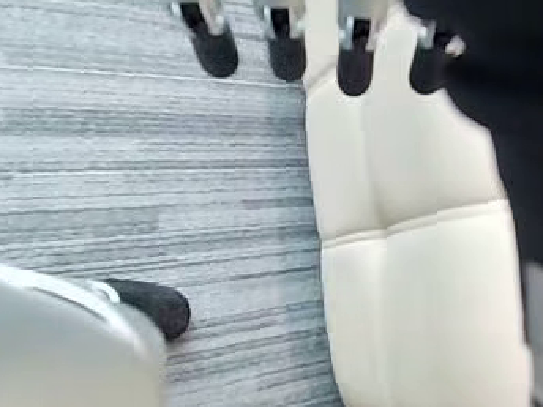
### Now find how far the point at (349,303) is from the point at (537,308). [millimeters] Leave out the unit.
457

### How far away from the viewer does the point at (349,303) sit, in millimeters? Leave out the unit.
510

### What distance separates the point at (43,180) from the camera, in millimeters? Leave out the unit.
562

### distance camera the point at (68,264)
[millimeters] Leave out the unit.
560

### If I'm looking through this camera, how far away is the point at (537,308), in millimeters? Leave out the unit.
64

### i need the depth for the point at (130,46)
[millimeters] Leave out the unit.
606

